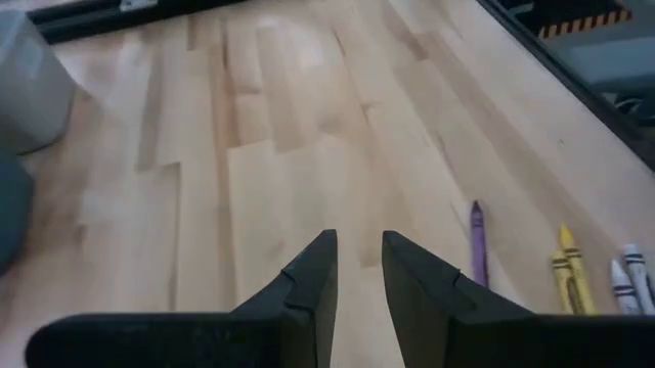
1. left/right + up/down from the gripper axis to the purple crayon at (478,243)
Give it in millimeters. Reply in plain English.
To line the gripper up with the purple crayon at (478,243) in its own frame, it should move 91 millimetres right and 58 millimetres down.
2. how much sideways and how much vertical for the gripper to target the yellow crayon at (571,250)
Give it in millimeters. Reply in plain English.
The offset is 145 millimetres right and 56 millimetres down.
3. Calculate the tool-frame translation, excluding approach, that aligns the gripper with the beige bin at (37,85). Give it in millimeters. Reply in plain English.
In the gripper's own frame, pointing the fingers straight at the beige bin at (37,85) calls for a shift of 296 millimetres left and 40 millimetres up.
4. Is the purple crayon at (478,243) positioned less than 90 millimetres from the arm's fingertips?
No.
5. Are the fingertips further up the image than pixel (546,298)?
Yes.
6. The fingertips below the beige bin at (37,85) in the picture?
Yes.
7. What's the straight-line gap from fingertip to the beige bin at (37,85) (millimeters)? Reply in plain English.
380 millimetres.
